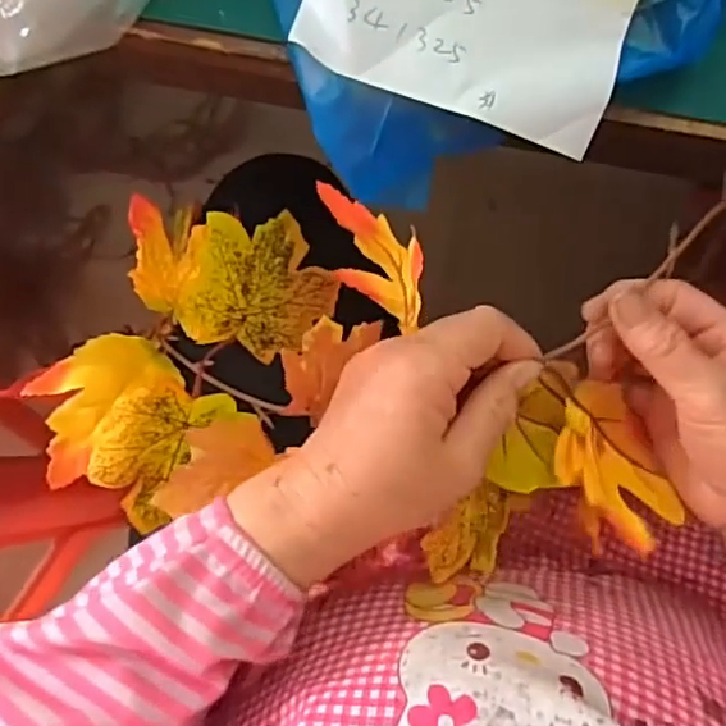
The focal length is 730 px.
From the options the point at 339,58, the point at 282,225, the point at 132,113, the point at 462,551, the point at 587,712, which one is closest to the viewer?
the point at 587,712

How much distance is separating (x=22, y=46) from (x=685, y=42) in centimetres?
29.4

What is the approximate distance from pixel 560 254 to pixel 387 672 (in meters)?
0.943

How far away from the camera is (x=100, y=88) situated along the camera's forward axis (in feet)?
4.015

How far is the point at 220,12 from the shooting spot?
0.361m

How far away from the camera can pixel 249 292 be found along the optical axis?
16.33 inches

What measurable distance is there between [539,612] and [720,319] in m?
0.150

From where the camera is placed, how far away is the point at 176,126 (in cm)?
111.6

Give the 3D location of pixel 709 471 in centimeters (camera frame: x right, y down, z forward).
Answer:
(14.5, 4.5, 30.0)

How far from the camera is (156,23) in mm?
364

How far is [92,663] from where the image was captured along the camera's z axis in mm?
285

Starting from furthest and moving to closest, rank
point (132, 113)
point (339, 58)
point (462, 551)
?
1. point (132, 113)
2. point (462, 551)
3. point (339, 58)

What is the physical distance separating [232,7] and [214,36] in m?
0.017

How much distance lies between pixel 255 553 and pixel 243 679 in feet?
0.231

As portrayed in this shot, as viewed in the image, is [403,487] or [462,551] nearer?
[403,487]

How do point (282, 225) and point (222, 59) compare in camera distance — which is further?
point (282, 225)

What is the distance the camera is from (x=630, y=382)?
363mm

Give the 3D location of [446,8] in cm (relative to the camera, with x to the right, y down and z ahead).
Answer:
(3.5, -14.9, 30.1)

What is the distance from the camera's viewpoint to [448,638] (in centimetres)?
29.1

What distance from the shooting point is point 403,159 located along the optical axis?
336 mm

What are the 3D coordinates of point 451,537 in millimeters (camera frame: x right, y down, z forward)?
(40, 79, 333)

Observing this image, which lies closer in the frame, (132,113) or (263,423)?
(263,423)

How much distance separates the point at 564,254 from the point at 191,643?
97.0 centimetres
